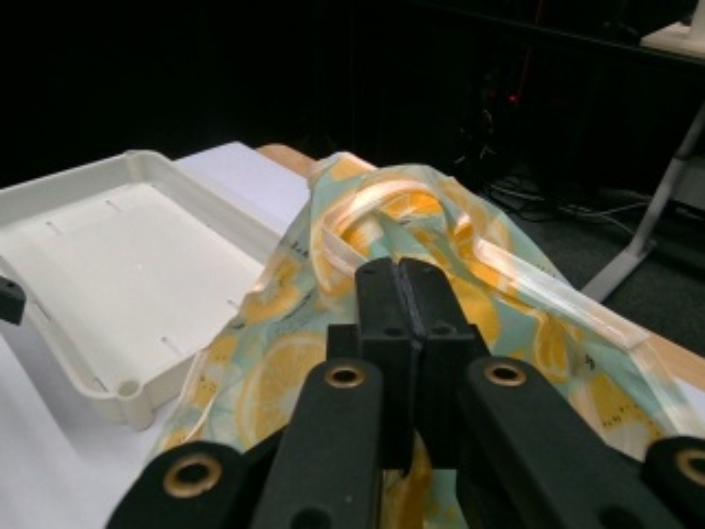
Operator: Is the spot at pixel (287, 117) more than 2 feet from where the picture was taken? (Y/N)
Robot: Y
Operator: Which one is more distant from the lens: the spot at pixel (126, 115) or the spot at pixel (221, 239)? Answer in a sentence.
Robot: The spot at pixel (126, 115), it's more distant.
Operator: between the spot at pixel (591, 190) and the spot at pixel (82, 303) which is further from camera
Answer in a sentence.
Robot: The spot at pixel (591, 190) is the farther one.
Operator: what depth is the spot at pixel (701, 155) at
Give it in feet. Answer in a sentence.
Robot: It's about 4.9 feet away.
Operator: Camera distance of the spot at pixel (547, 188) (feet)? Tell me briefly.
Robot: 6.1 feet from the camera.
